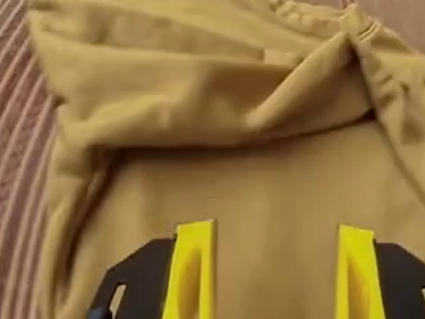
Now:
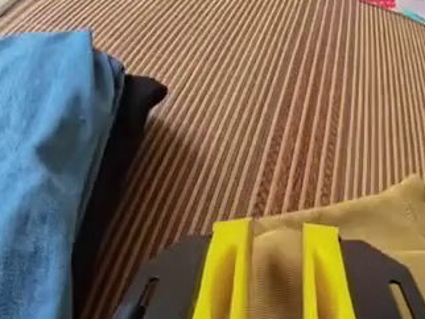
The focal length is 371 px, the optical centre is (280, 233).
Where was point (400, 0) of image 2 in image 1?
out of view
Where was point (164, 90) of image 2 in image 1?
out of view
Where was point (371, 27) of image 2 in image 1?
out of view
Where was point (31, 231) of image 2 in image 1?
out of view
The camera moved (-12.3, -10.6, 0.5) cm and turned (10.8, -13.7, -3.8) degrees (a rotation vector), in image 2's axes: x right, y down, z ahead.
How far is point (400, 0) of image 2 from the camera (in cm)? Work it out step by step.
Same point in image 1: out of view, so can't triangulate
Estimated depth ≈ 61.1 cm
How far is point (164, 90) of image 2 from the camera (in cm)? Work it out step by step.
Same point in image 1: out of view, so can't triangulate
Estimated depth ≈ 26.2 cm
